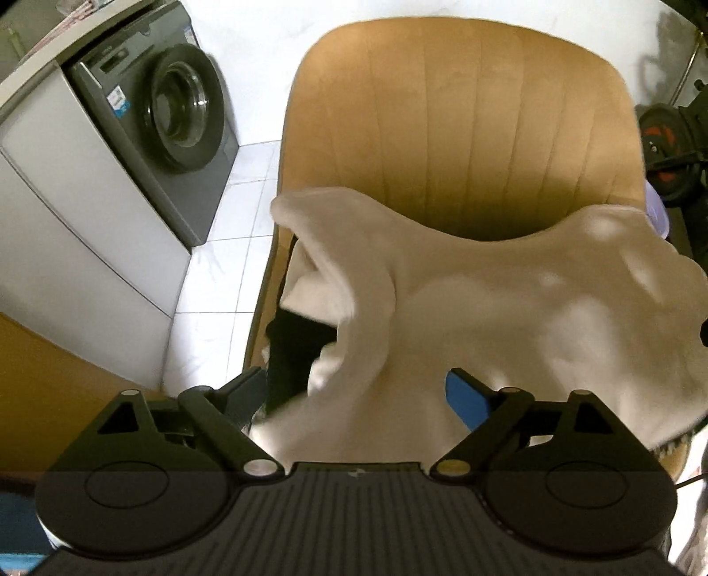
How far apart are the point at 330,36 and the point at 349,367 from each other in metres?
0.286

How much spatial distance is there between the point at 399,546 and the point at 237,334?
98.1 centimetres

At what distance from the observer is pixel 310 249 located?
19.0 cm

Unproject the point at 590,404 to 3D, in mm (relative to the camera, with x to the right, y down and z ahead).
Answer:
(68, 32, 76)

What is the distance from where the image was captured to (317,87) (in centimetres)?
25.5

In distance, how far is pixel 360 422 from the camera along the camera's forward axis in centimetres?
15.4

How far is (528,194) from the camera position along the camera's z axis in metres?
0.323

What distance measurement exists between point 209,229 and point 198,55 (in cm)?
66.2

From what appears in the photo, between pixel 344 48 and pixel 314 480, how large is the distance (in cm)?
31.3

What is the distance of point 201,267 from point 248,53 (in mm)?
827

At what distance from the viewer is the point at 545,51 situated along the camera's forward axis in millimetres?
213

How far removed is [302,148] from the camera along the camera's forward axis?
0.292 metres

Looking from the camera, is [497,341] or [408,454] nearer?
[408,454]

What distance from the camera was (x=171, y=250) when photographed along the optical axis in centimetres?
96.7

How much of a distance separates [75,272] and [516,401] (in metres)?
0.852

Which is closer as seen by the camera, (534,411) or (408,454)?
(534,411)

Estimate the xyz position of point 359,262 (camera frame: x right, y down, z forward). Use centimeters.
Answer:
(0.0, -1.9, 19.2)

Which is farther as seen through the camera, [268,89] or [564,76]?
[268,89]

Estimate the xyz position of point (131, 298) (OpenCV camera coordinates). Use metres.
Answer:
(-0.641, 0.008, 0.771)

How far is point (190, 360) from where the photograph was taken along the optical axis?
912mm

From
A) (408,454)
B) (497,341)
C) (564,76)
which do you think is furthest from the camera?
(564,76)

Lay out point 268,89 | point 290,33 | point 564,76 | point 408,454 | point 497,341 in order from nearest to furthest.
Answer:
point 408,454, point 497,341, point 564,76, point 290,33, point 268,89

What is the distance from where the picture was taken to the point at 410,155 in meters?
0.299
